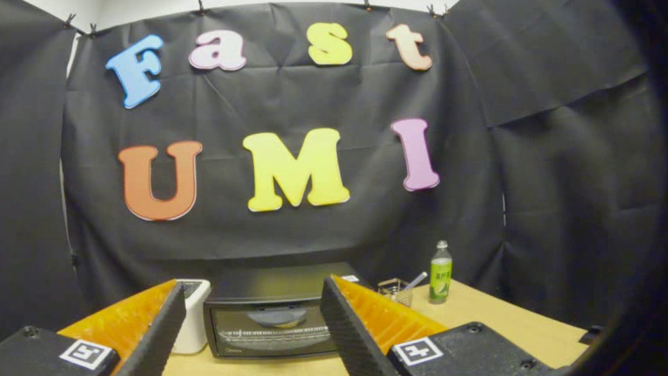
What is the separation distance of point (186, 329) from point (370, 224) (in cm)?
69.4

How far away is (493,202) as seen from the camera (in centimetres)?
109.0

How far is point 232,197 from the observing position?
0.899 meters

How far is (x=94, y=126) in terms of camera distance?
0.789 metres

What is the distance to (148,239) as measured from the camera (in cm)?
80.1

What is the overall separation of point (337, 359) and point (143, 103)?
117.0 cm

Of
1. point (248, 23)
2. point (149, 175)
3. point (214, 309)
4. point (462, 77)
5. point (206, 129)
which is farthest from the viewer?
point (462, 77)

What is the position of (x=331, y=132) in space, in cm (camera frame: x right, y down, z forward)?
(-0.3, -23.2, 104.2)

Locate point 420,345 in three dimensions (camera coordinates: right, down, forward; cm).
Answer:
(3.3, 5.8, 7.8)

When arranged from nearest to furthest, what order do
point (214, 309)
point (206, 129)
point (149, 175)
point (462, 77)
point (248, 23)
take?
point (214, 309)
point (149, 175)
point (206, 129)
point (248, 23)
point (462, 77)

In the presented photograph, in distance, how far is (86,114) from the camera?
0.773m

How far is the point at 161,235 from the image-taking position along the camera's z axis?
2.676 ft

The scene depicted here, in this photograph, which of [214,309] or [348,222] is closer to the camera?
[214,309]

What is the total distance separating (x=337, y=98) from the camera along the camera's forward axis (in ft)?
3.538

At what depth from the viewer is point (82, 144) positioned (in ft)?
2.449

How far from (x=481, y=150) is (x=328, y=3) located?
1073 millimetres

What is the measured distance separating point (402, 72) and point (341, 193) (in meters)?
0.676

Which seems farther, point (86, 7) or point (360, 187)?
point (86, 7)

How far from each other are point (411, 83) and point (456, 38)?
519 mm

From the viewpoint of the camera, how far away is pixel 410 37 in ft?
3.946

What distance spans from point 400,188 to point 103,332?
1.019 meters

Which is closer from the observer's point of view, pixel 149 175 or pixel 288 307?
pixel 288 307

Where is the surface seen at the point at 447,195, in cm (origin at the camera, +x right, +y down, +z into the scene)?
(46.2, 3.6, 108.3)
